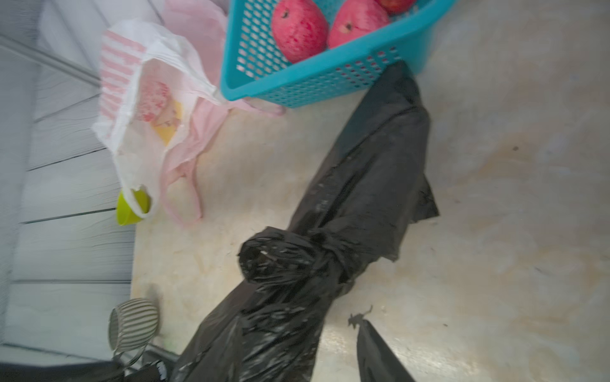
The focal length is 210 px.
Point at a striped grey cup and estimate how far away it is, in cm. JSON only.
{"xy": [134, 316], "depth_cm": 45.4}
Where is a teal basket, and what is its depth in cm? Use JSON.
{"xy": [356, 69], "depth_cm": 20.8}
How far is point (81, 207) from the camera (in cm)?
58.1
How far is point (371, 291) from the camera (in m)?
0.24
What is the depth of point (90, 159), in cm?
61.1
